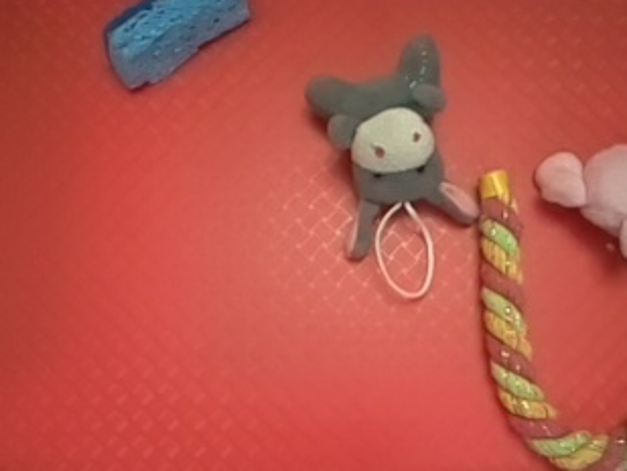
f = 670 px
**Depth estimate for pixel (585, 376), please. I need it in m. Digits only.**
0.274

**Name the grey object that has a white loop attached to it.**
It is a small plush animal toy, like a donkey.

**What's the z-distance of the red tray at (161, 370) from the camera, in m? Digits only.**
0.287

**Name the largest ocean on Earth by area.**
The Pacific Ocean

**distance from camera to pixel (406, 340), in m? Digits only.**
0.284

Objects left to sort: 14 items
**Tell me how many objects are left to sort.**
14 items

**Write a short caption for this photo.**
Assorted small items on a red surface

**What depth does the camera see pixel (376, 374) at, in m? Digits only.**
0.281

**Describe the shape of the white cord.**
It forms a narrow, oval loop.

